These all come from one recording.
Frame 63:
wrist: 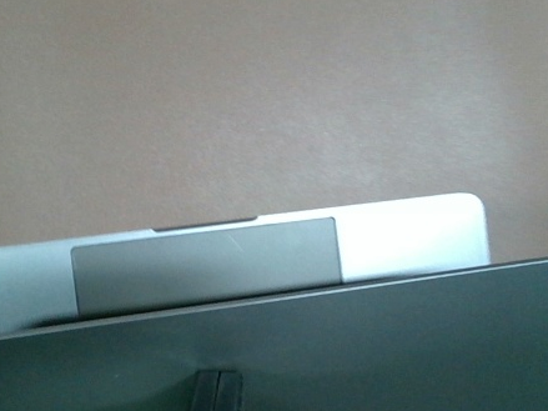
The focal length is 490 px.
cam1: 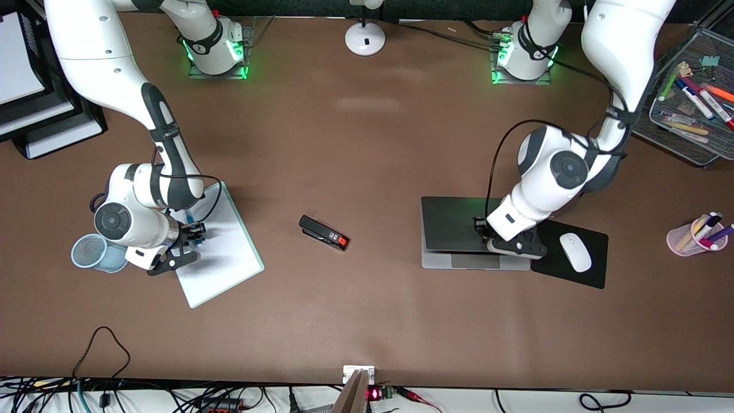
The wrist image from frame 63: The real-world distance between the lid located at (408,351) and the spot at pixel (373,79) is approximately 16.1 cm.
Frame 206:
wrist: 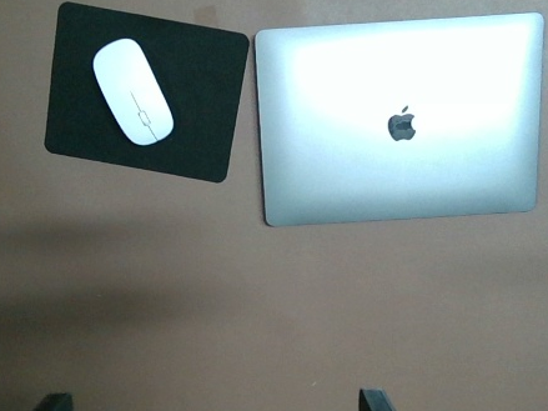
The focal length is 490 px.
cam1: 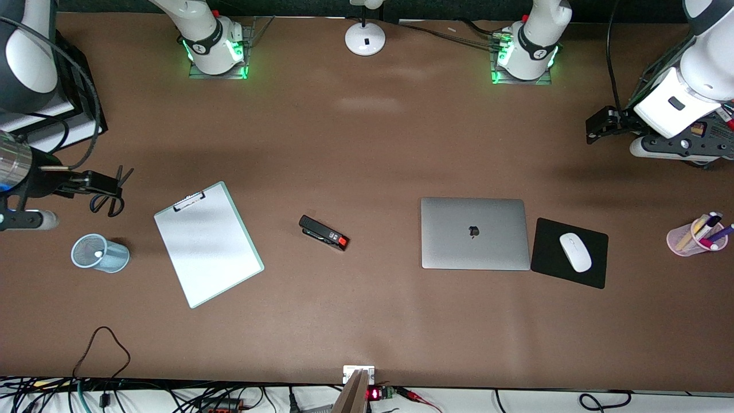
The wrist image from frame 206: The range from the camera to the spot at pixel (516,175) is 55.1 cm.
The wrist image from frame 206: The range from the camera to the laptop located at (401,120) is 53.5 cm.
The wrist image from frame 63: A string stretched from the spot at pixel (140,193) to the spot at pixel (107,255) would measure 3.6 cm.
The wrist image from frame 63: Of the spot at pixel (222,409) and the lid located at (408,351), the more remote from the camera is the lid located at (408,351).
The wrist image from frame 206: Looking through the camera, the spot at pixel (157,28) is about 51.3 cm away.
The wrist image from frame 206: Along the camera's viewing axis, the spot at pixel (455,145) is 54.2 cm out.
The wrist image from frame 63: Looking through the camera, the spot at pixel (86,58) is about 24.8 cm away.
